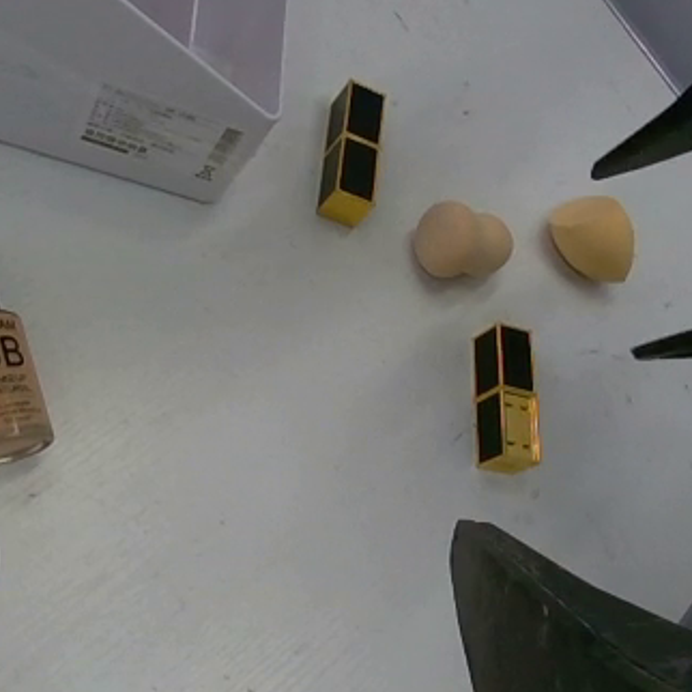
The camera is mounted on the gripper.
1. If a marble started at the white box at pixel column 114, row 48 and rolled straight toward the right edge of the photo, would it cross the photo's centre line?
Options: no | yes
yes
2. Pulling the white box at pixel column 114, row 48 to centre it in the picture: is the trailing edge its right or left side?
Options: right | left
left
